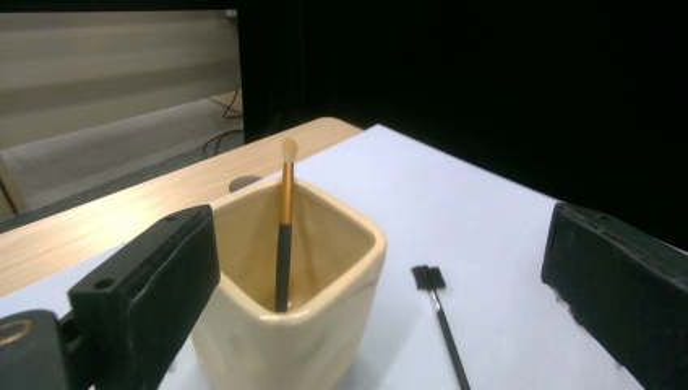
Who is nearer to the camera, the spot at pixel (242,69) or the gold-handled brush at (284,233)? the gold-handled brush at (284,233)
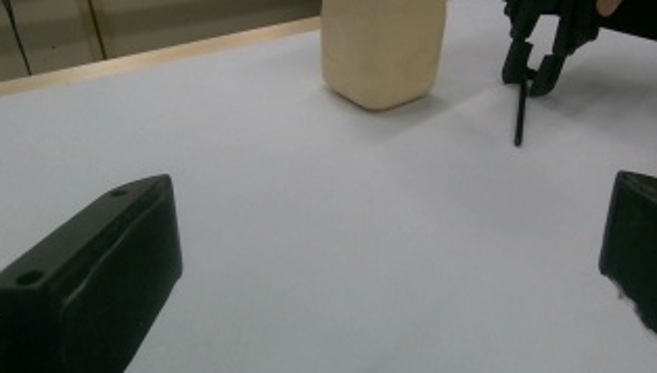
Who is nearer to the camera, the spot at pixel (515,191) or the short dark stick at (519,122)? the spot at pixel (515,191)
